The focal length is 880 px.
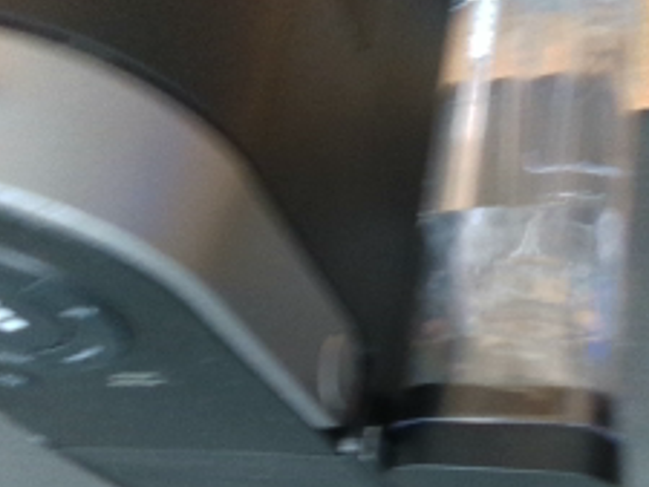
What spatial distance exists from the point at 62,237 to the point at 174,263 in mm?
22

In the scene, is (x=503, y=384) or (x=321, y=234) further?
(x=503, y=384)

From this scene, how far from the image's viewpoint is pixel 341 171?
0.859ft

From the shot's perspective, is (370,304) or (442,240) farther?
(442,240)

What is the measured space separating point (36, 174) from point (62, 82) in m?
0.020

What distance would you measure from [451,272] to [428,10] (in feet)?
0.357

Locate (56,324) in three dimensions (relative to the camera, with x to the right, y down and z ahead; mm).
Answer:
(-62, 19, 210)

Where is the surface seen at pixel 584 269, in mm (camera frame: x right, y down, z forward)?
(91, 9, 305)

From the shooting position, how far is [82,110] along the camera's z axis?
0.175 metres

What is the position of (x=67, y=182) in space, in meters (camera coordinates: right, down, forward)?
(-0.048, -0.011, 0.170)

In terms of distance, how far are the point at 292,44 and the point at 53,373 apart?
0.356ft

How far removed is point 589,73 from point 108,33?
241 millimetres

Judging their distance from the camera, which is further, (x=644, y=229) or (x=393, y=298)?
(x=644, y=229)

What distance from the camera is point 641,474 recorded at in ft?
1.495

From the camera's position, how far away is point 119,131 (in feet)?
0.585

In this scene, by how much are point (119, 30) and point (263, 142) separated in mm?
44

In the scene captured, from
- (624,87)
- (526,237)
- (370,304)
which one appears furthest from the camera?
(624,87)

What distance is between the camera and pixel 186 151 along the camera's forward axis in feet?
0.616

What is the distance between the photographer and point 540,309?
0.986ft

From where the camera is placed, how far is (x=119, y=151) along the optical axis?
0.582 feet

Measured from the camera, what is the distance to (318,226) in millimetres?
245

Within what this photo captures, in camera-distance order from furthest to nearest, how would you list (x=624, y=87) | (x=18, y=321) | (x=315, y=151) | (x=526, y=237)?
(x=624, y=87), (x=526, y=237), (x=315, y=151), (x=18, y=321)

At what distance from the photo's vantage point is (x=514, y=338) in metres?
0.296
